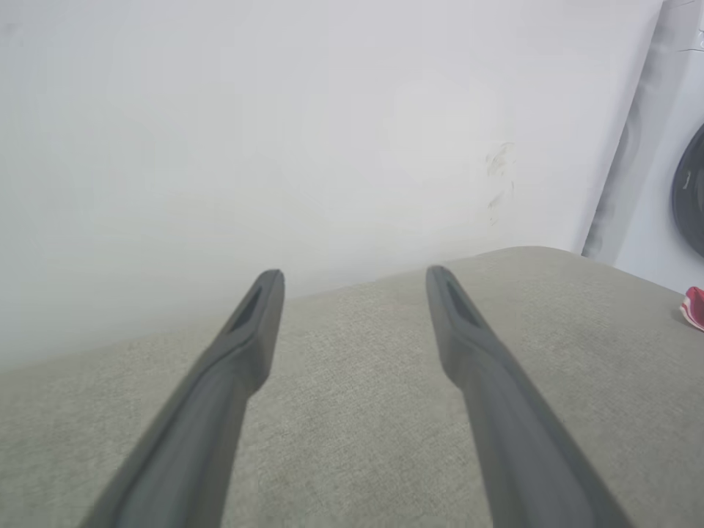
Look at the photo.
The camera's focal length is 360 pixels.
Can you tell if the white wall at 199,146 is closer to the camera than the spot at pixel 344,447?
no

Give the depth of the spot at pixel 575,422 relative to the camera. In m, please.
0.237 meters

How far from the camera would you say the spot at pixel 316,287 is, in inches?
23.8 inches

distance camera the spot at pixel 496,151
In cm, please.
70.4 centimeters

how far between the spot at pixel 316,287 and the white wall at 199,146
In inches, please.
10.9 inches

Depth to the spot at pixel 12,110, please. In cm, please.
33.9 centimeters

